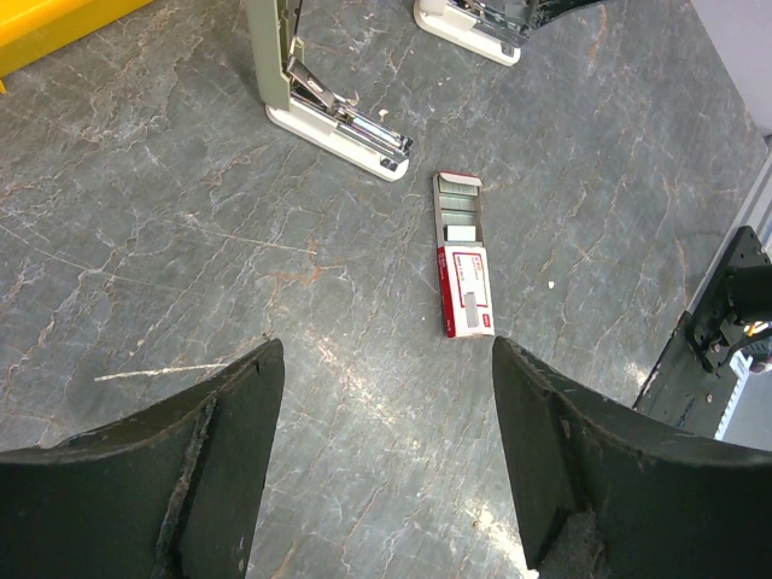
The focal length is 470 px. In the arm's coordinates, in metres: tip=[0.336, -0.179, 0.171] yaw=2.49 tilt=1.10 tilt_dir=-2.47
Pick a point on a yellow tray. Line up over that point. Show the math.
Yellow tray: pixel (36, 27)
Spot straight below the gripper: (272, 363)
Offset right in the image ≈ -0.124 m
Offset up in the image ≈ 0.147 m
Image right, in the arm's axes = (cos(yaw), sin(yaw)) = (cos(2.49), sin(2.49)) = (-0.795, 0.606)
Image up, in the arm's axes = (-sin(yaw), cos(yaw)) = (-0.606, -0.795)
Move = offset right × image right + offset up × image up = -0.124 × (-0.795, 0.606) + 0.147 × (-0.606, -0.795) = (0.009, -0.192) m
Goal = tip + move = (0.336, -0.179) + (0.009, -0.192) = (0.345, -0.371) m
Length of the move = √(0.009² + (-0.192)²) = 0.192 m
Lined up already (within 0.02 m)? 0.192 ≥ 0.02, so no
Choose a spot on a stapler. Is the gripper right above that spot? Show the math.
Stapler: pixel (302, 105)
Spot straight below the gripper: (272, 363)
Offset right in the image ≈ 0.005 m
Offset up in the image ≈ 0.157 m
Image right, in the arm's axes = (cos(yaw), sin(yaw)) = (cos(2.49), sin(2.49)) = (-0.795, 0.606)
Image up, in the arm's axes = (-sin(yaw), cos(yaw)) = (-0.606, -0.795)
Move = offset right × image right + offset up × image up = 0.005 × (-0.795, 0.606) + 0.157 × (-0.606, -0.795) = (-0.099, -0.122) m
Goal = tip + move = (0.336, -0.179) + (-0.099, -0.122) = (0.237, -0.301) m
Length of the move = √((-0.099)² + (-0.122)²) = 0.157 m
Lined up (within 0.02 m)? 0.157 ≥ 0.02, so no
